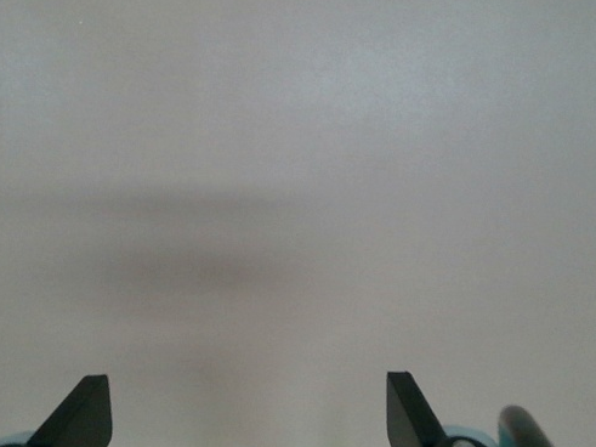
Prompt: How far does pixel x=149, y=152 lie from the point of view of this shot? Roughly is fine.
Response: 622 mm

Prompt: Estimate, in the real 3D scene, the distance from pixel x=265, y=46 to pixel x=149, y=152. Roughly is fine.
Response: 207 mm

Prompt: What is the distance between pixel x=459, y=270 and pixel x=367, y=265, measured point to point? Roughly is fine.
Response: 126 mm

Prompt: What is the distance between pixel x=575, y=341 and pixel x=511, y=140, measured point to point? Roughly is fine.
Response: 301 mm

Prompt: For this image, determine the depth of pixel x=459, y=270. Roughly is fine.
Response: 654 mm

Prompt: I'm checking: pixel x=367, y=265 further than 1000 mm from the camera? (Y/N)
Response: N

